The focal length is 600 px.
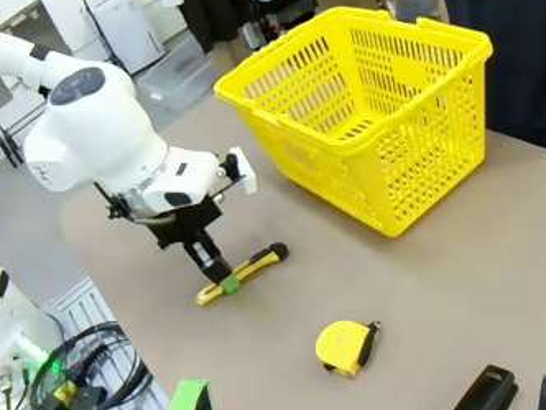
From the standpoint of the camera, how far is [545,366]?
1.772 ft

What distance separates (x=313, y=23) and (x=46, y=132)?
1.551 ft

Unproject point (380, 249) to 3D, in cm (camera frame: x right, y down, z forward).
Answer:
(13.9, 5.8, 76.3)

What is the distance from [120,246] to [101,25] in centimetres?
347.2

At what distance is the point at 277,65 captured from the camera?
912mm

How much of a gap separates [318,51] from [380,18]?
135 mm

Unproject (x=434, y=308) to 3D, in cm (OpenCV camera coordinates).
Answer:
(18.3, 11.9, 65.6)

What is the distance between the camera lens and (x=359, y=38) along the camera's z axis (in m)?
0.914

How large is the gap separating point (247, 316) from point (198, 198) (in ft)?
0.630

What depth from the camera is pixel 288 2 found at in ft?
10.581

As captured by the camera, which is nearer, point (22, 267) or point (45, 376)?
point (45, 376)

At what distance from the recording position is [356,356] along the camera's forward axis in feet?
2.057

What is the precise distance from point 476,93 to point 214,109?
0.689 meters

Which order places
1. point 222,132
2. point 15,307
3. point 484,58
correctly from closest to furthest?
point 484,58
point 15,307
point 222,132

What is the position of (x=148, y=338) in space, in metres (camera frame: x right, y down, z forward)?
(-0.179, 0.186, 0.820)

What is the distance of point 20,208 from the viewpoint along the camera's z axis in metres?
3.602

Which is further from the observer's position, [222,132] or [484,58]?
[222,132]

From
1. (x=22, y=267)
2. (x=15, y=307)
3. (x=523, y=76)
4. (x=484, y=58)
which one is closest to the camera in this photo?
(x=484, y=58)

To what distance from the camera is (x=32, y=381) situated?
39.99 inches

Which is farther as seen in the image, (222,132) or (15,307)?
(222,132)

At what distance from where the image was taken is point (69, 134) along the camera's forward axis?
2.036ft

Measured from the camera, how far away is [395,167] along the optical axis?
26.97 inches

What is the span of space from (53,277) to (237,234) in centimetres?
223.7
